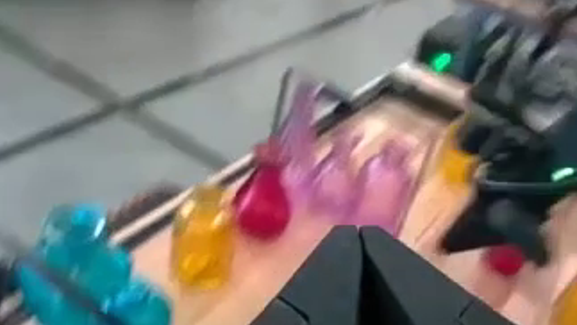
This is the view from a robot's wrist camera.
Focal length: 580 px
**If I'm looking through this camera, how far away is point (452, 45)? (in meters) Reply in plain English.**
From the viewpoint of this photo, point (452, 45) is 2.50 meters away.

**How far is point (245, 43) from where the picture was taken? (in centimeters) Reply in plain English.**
Seen from the camera, point (245, 43) lies at a depth of 329 centimeters.

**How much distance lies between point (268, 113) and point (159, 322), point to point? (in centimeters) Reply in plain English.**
Point (268, 113) and point (159, 322) sit about 230 centimeters from each other.

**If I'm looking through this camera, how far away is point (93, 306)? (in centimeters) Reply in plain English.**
From the viewpoint of this photo, point (93, 306) is 40 centimeters away.

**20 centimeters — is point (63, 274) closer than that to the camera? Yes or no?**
no

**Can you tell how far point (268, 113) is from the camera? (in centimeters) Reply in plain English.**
Along the camera's viewing axis, point (268, 113) is 271 centimeters out.

